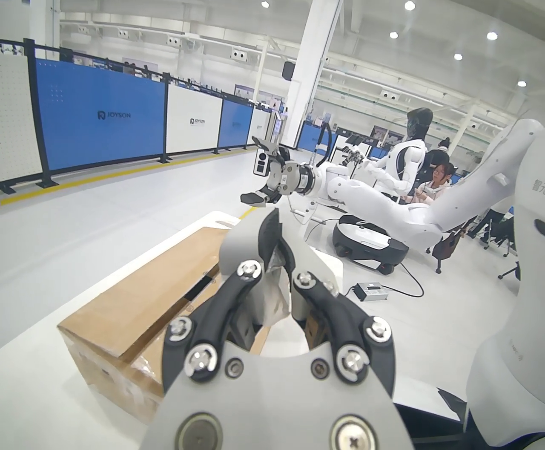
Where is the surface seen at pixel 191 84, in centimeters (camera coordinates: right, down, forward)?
(-124.6, -200.4, 280.4)

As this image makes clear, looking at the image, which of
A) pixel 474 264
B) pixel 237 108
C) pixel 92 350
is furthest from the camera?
pixel 237 108

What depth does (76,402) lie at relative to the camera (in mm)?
279

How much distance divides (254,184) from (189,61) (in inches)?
194.78

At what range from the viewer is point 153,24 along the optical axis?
187.13 inches

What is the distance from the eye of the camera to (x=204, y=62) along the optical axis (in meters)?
5.453

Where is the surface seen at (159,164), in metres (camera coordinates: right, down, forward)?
(-1.671, -0.855, 2.804)

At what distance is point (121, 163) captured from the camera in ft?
7.645

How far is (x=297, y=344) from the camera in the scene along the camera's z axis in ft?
1.531

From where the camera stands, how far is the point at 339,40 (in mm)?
5193

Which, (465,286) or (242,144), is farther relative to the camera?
(242,144)

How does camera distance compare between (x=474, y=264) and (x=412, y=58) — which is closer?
(x=474, y=264)

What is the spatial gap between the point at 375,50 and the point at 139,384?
7308 mm

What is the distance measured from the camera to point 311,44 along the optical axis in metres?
4.574

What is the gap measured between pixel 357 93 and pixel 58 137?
684.9 cm

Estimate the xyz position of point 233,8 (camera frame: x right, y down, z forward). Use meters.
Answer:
(-1.166, -5.572, 4.866)

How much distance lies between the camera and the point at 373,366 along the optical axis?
2.37 inches

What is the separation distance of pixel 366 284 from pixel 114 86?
304.6 centimetres

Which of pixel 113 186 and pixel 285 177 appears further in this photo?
pixel 113 186

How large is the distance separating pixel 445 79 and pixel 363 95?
6.812 ft

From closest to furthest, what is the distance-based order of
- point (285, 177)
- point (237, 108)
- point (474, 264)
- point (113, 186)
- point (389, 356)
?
point (389, 356), point (285, 177), point (113, 186), point (474, 264), point (237, 108)

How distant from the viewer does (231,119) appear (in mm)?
4034

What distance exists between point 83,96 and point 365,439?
2.731 metres
